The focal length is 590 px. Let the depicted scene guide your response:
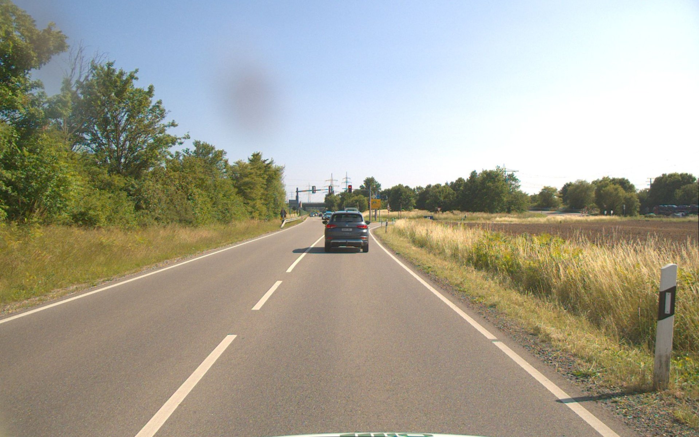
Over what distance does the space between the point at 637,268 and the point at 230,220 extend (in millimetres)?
36596

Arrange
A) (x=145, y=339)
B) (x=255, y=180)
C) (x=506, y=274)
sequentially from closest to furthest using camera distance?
(x=145, y=339)
(x=506, y=274)
(x=255, y=180)

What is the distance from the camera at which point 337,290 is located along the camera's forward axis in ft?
38.6

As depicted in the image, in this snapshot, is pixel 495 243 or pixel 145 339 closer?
pixel 145 339

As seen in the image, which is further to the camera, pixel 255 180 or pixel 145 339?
pixel 255 180

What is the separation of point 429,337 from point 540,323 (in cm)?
155

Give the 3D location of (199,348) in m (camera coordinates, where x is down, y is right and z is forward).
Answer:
(1.43, -1.75, 6.61)

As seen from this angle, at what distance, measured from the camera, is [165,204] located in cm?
2920

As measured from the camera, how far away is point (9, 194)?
1684 cm

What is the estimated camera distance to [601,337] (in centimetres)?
761

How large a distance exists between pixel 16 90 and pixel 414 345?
50.9 ft

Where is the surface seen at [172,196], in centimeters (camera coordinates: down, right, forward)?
(-100, -1008, 3245)

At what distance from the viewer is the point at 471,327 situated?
7983 mm

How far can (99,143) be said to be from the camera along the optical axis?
2804 centimetres

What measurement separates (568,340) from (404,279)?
6.89 meters

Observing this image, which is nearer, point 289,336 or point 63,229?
point 289,336

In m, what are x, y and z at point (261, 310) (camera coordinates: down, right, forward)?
(1.43, -1.49, 9.32)

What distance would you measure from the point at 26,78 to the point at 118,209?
7782 mm

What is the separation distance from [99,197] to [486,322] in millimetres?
17836

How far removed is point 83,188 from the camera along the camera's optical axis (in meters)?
21.0

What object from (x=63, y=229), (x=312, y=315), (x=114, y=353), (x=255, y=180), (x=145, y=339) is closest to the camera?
(x=114, y=353)

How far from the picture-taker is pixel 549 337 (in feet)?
24.0

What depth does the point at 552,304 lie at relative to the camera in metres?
10.5
